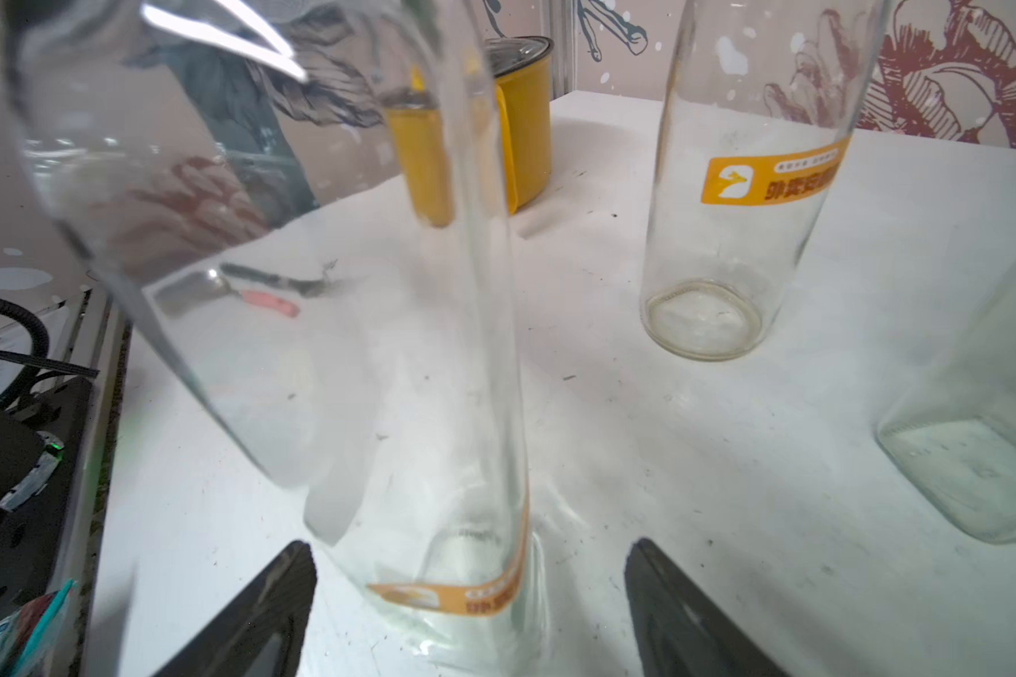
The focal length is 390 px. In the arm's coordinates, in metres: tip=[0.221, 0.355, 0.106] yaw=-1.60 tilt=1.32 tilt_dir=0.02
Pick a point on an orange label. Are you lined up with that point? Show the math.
Orange label: at (768, 179)
Where the gripper would land if lowered straight down: (516, 660)
Offset right in the image ≈ 0.127 m
Offset up in the image ≈ 0.122 m
Image right, in the arm's axes = (cos(yaw), sin(yaw)) = (cos(-1.60), sin(-1.60)) = (-0.029, -1.000)
Image up, in the arm's axes = (-sin(yaw), cos(yaw)) = (1.000, -0.029)
Move = offset right × image right + offset up × image up = 0.127 × (-0.029, -1.000) + 0.122 × (1.000, -0.029) = (0.118, -0.131) m
Target = tip + move = (0.221, 0.355) + (0.118, -0.131) = (0.339, 0.224) m
Distance to move = √(0.118² + (-0.131)²) = 0.176 m
Lined up (within 0.02 m)? 0.176 ≥ 0.02, so no
